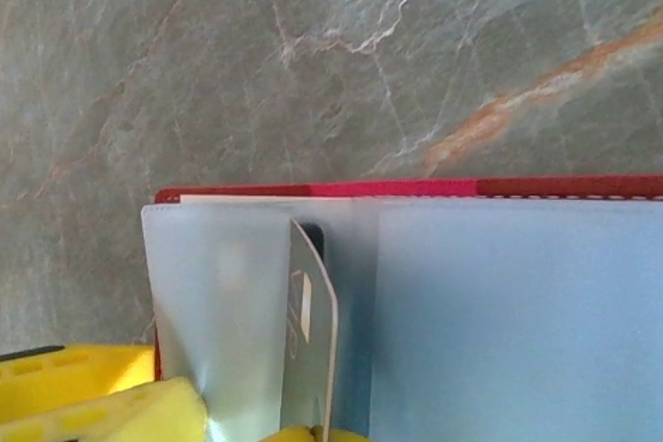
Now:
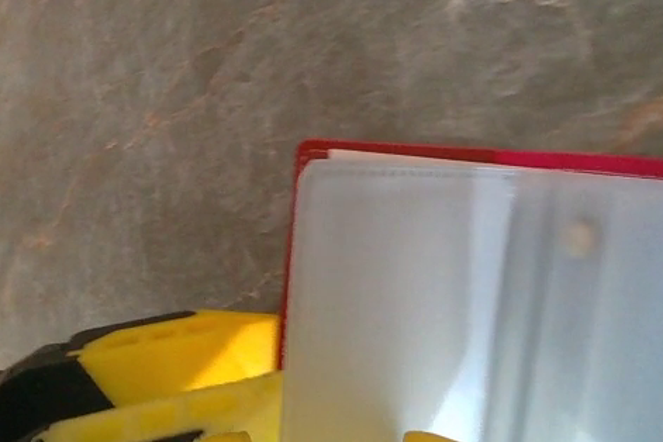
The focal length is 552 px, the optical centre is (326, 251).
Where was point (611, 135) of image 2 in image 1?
[413, 173]
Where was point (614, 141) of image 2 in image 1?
[416, 179]
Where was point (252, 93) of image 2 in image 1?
[134, 141]
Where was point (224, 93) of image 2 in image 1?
[112, 142]
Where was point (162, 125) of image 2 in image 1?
[64, 174]
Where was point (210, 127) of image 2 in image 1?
[101, 175]
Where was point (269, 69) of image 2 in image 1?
[146, 118]
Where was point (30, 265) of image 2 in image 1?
out of view
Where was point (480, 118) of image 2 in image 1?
[312, 160]
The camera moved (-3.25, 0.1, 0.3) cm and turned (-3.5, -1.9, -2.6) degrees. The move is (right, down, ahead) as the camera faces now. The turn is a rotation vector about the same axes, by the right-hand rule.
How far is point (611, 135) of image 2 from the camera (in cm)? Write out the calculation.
Match in image 1: (413, 173)
Lens distortion: small
With the camera's turn undone = (413, 173) rotated by (3.5, 1.9, 2.6) degrees = (437, 142)
Parallax in x = 437 - 611 = -174 px
Pixels from centre = 437 - 326 = 111 px
Depth = (focal length * move right - pixels from centre * move ahead) / parallax = (552 * (-3.25) - 111 * 0.3) / (-174) = (-1794 - 33.3) / (-174) = -1827.3 / (-174) = 10.5 cm
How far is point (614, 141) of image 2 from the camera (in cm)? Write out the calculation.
Match in image 1: (416, 179)
Lens distortion: small
With the camera's turn undone = (416, 179) rotated by (3.5, 1.9, 2.6) degrees = (440, 149)
Parallax in x = 440 - 614 = -174 px
Pixels from centre = 440 - 326 = 114 px
Depth = (focal length * move right - pixels from centre * move ahead) / parallax = (552 * (-3.25) - 114 * 0.3) / (-174) = (-1794 - 34.2) / (-174) = -1828.2 / (-174) = 10.5 cm
